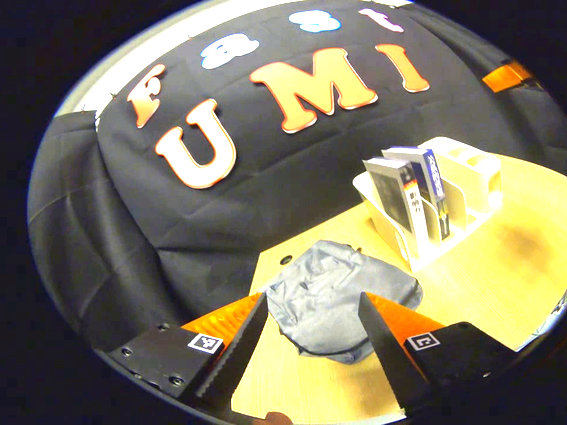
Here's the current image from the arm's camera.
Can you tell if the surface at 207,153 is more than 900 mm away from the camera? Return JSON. {"result": false}
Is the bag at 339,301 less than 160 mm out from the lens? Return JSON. {"result": false}
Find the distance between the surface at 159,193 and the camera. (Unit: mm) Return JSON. {"result_mm": 662}
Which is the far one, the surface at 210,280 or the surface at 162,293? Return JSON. {"result": "surface at 210,280"}
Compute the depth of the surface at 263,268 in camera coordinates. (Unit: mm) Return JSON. {"result_mm": 722}
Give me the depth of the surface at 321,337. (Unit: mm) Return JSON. {"result_mm": 283}
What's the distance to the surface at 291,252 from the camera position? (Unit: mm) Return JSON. {"result_mm": 717}
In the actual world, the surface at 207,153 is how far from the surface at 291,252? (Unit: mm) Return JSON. {"result_mm": 520}
